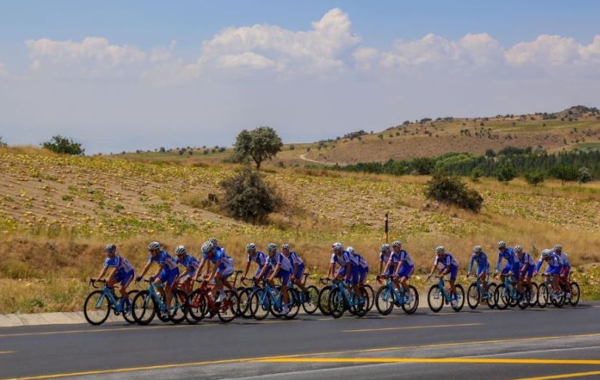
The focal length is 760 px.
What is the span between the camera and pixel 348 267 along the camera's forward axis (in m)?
19.9

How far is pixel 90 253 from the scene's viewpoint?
25434 millimetres

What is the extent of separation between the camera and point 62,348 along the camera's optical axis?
14029mm

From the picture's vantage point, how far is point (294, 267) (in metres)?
19.7

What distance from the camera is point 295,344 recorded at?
15060mm

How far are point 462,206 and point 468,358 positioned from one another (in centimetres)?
4021

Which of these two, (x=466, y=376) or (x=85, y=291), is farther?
(x=85, y=291)

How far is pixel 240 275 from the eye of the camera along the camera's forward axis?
26829 millimetres

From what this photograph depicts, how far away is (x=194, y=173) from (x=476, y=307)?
118ft

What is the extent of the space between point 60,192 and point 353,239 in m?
16.1

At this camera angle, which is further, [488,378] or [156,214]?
[156,214]

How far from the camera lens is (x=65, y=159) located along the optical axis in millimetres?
53974

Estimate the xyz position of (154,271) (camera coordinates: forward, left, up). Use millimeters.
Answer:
(24694, 4744, -2668)

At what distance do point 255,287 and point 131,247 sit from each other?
882cm

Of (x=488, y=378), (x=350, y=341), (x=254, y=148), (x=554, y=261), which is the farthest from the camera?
(x=254, y=148)

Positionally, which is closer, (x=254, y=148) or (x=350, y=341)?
(x=350, y=341)

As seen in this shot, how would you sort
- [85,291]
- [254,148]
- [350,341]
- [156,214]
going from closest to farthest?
[350,341]
[85,291]
[156,214]
[254,148]

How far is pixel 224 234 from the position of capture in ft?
106

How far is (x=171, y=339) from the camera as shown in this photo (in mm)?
15362

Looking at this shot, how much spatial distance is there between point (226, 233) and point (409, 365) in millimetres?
20418

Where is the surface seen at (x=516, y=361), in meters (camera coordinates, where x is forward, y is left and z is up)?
(13.75, -3.93, -3.13)

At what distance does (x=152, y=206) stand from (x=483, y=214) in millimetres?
23877

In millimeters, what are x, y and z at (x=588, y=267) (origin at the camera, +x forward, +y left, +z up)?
(35656, -13623, -3674)
